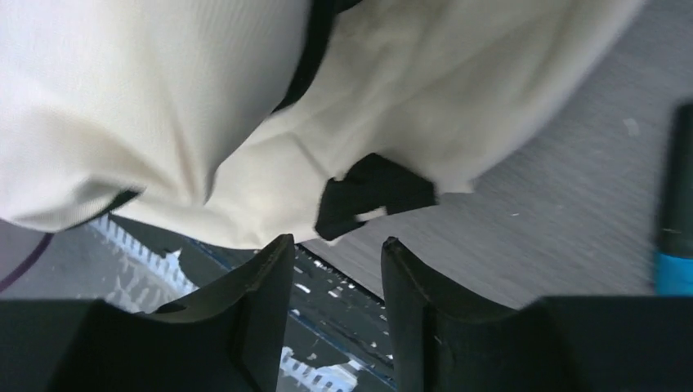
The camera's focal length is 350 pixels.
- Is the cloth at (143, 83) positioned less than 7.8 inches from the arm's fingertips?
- Yes.
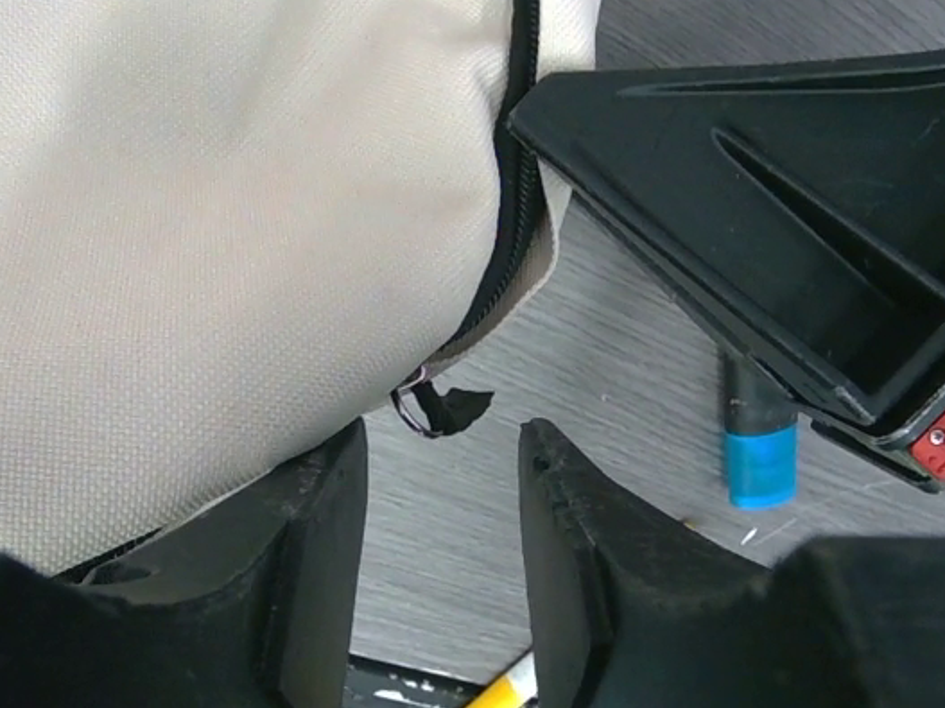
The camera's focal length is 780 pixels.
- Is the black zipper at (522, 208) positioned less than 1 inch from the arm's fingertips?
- No.
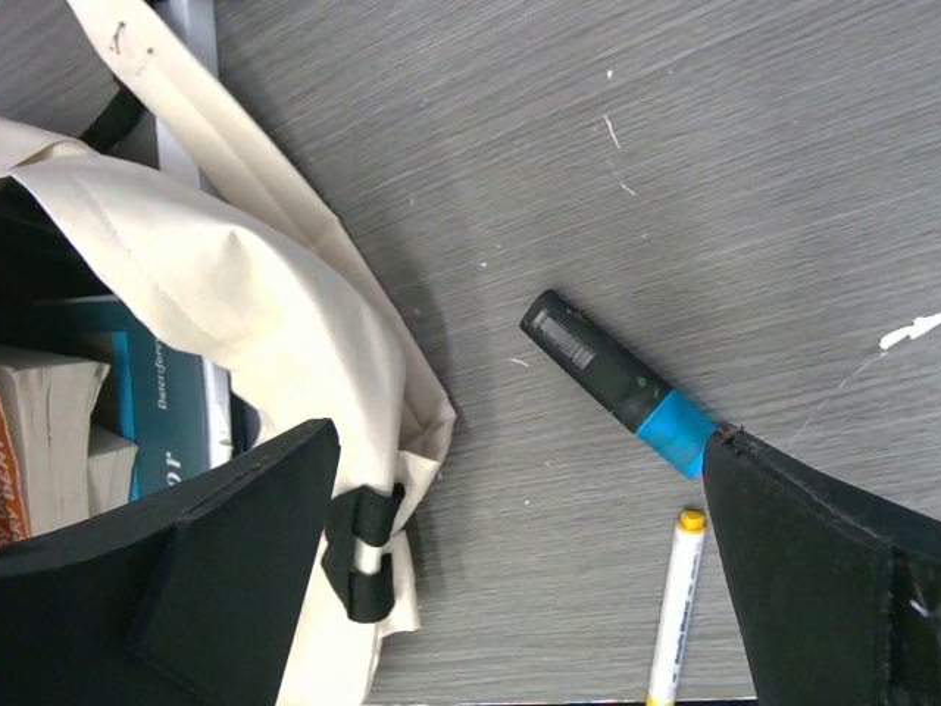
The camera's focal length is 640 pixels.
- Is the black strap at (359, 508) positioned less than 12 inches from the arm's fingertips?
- Yes.
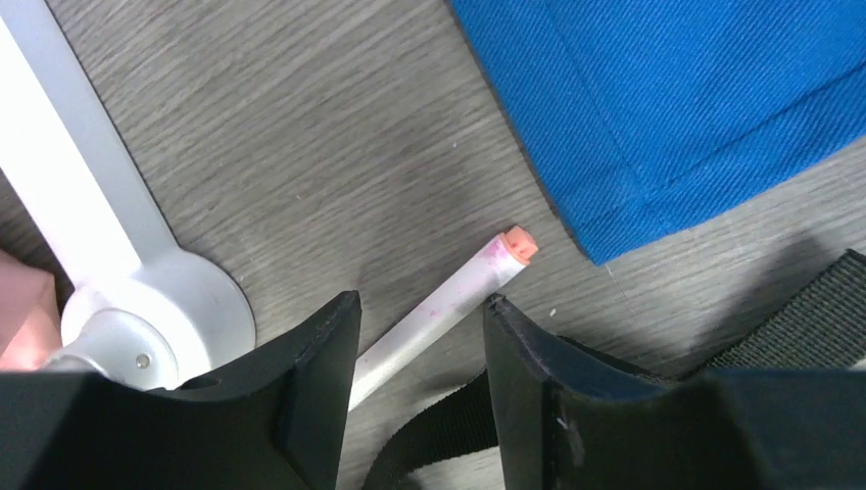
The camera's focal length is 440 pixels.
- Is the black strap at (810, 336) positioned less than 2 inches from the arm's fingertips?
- No.
